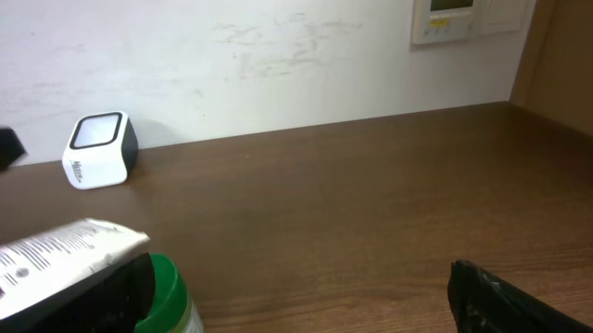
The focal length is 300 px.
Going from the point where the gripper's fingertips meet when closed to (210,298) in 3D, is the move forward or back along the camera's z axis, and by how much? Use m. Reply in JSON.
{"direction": "forward", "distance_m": 0.196}

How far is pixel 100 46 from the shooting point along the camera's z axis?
0.514 metres

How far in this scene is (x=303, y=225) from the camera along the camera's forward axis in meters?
0.372

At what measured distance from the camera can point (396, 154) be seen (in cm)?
50.7

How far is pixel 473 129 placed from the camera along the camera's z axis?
0.567 meters

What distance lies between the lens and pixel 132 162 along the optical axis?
0.545 meters

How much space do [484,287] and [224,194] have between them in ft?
1.306

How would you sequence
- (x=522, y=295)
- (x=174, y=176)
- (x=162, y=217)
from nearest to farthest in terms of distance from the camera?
1. (x=522, y=295)
2. (x=162, y=217)
3. (x=174, y=176)

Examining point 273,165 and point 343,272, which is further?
point 273,165

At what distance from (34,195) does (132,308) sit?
556 mm

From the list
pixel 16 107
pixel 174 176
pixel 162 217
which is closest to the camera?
pixel 162 217

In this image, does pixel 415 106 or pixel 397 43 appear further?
pixel 415 106

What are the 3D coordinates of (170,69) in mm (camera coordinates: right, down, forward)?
(-227, -175, 548)

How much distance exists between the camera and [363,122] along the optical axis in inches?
24.95

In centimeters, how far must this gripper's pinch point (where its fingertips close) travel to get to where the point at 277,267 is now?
23.4

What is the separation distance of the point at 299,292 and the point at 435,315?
0.120m

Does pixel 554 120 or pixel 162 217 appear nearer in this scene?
pixel 162 217

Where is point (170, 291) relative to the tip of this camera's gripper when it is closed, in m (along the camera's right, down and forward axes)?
(-0.079, 0.046, 0.096)

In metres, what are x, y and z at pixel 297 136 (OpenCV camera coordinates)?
(0.008, -0.058, 0.601)

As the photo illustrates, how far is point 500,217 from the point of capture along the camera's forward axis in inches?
13.85

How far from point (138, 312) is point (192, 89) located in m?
0.534

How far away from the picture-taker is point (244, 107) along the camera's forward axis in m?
0.602

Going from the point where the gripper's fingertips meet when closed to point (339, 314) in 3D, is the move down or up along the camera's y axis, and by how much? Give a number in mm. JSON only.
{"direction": "down", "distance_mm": 97}

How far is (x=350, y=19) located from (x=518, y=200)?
0.397m

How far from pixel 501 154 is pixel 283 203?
0.357 meters

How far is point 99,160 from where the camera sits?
47.4 centimetres

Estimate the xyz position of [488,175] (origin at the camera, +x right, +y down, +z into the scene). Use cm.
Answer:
(28.1, 1.4, 42.9)
